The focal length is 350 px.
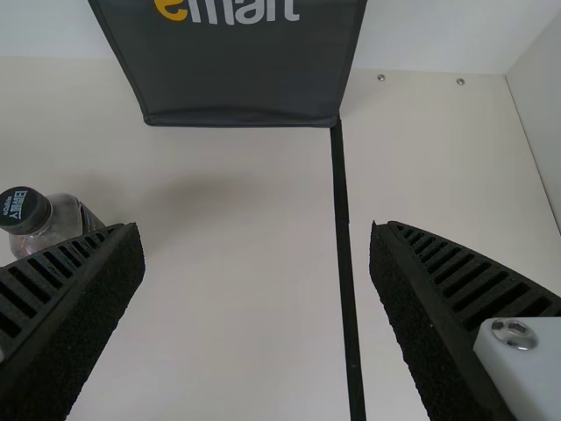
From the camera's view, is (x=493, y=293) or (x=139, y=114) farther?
(x=139, y=114)

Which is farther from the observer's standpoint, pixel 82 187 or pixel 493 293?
pixel 82 187

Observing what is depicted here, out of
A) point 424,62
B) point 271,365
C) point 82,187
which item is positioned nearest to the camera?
point 271,365

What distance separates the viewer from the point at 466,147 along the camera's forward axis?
1.766ft

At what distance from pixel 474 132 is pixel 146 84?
0.50 meters

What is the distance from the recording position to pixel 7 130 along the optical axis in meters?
0.51

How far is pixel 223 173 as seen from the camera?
1.632ft

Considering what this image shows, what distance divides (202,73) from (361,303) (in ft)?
1.15

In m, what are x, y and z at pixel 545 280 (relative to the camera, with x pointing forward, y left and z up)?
(0.456, -0.354, -0.094)

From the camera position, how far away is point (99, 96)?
21.51 inches

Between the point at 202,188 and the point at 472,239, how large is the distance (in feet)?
1.25

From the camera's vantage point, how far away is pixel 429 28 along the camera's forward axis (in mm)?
530

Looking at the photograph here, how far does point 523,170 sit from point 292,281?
1.319ft

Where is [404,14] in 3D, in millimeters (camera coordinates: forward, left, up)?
(509, -184, 292)

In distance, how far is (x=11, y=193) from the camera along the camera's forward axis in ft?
0.95

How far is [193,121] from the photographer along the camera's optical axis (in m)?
0.52

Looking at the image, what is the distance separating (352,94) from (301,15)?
9.19 inches

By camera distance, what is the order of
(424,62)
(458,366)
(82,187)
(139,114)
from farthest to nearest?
(424,62) > (139,114) > (82,187) > (458,366)

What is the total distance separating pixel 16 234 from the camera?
29.2 cm

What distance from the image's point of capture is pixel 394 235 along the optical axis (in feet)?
0.34

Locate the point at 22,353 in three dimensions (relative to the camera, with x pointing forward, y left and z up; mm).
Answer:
(63, 48, -26)

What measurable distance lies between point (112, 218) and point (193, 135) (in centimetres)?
16.8

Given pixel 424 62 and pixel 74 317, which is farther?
pixel 424 62
